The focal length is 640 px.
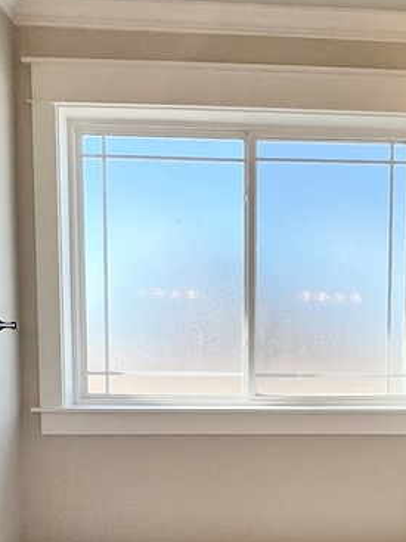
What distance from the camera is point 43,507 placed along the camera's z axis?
2364mm

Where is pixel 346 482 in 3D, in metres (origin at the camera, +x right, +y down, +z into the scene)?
(0.54, 0.80, 2.30)

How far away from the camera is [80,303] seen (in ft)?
8.37

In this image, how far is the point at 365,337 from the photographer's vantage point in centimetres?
249

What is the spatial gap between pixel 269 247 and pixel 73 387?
92cm

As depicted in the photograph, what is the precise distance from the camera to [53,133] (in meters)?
2.50

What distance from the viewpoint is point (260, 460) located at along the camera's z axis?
2331 mm

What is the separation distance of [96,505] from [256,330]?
0.90 m

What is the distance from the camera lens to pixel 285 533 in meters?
2.30

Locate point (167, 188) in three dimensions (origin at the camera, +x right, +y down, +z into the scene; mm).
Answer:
(-124, -294, 2595)

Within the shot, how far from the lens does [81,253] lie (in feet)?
8.46

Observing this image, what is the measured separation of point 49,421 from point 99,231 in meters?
0.75

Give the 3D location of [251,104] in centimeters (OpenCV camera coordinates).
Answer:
(18, -57, 245)

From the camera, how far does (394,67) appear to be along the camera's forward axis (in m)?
2.44

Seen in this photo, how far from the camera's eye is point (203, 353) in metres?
2.51

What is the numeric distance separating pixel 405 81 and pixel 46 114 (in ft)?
4.20

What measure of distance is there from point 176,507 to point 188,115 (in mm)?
1453

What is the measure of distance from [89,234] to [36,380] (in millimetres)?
591
